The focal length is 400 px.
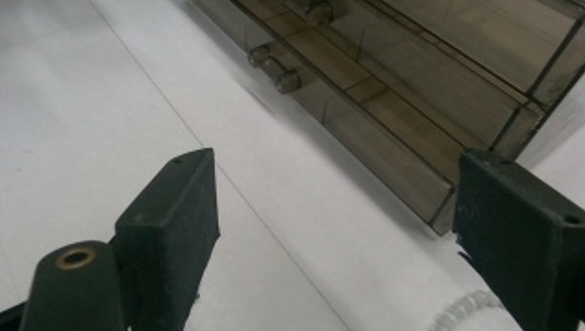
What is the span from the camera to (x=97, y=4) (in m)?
0.269

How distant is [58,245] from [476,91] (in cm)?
17.2

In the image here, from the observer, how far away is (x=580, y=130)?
21.8cm

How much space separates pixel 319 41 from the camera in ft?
0.663

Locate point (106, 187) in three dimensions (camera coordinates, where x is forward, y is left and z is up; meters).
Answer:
(0.182, 0.084, -0.010)

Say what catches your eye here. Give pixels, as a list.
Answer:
- bead string (452, 324)

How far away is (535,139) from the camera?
0.443ft

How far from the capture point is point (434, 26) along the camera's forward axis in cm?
14.3

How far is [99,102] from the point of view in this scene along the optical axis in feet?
0.702

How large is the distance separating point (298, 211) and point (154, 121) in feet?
0.298

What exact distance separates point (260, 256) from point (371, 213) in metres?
0.053

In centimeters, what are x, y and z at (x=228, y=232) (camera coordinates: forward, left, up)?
(17.1, 2.7, -2.8)

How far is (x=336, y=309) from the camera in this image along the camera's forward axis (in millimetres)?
153

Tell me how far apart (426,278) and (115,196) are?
0.137m

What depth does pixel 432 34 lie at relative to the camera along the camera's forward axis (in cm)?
14.4

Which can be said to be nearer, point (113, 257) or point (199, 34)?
point (113, 257)

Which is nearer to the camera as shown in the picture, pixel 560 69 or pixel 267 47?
pixel 560 69

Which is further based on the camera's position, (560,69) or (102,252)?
(560,69)
